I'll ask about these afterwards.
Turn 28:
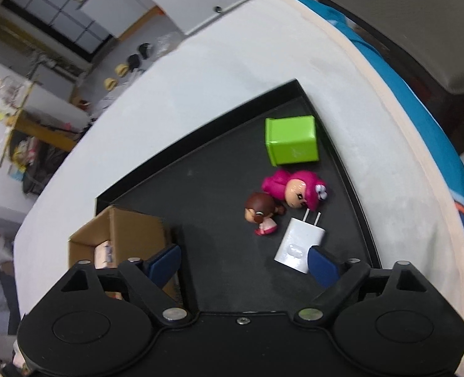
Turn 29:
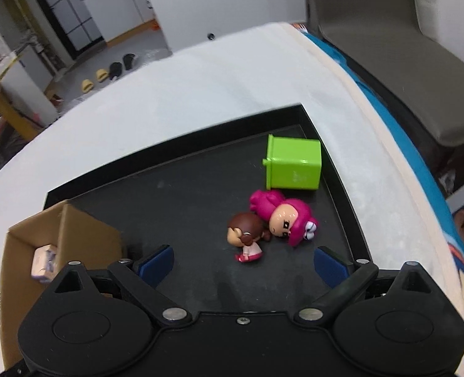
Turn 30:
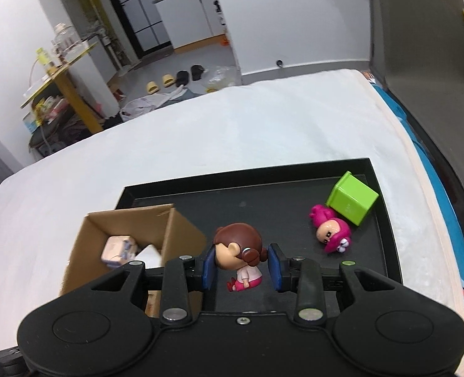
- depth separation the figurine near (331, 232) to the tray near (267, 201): 8 cm
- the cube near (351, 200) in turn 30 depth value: 23 cm
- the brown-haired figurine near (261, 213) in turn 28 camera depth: 22 cm
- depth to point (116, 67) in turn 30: 246 cm
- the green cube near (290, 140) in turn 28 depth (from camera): 21 cm
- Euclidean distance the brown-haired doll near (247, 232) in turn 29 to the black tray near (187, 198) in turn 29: 9 cm
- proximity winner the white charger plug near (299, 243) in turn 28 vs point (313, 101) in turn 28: the white charger plug near (299, 243) in turn 28
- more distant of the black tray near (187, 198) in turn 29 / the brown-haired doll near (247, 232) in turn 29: the black tray
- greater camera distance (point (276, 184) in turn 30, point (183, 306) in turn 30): point (276, 184) in turn 30
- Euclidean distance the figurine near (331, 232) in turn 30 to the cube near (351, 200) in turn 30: 4 cm
